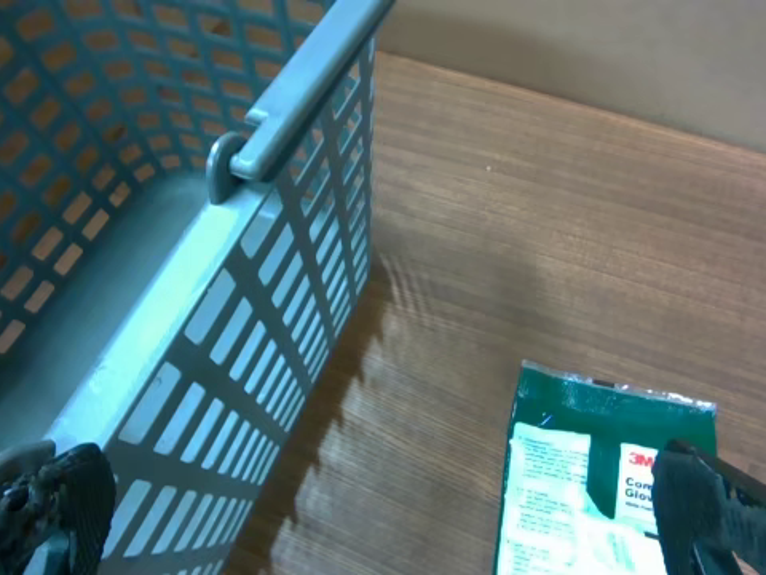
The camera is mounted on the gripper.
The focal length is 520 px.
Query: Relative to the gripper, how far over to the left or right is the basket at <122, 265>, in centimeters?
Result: Left: 22.6 centimeters.
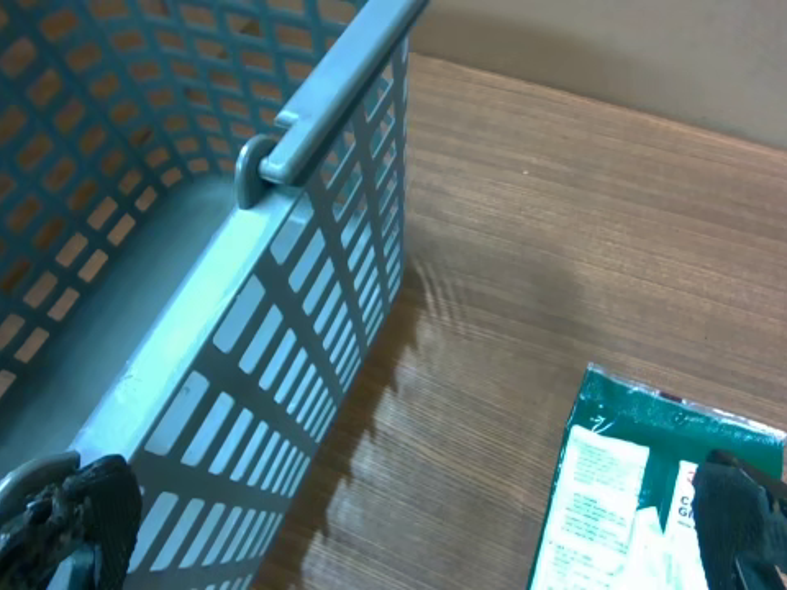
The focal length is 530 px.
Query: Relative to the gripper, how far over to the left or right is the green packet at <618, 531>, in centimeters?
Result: Right: 12.6 centimeters.
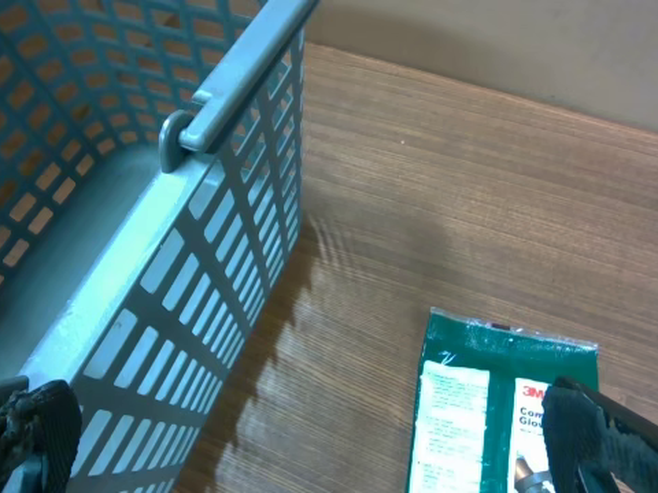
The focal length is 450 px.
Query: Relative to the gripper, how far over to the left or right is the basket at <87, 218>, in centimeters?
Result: Left: 22.8 centimeters.
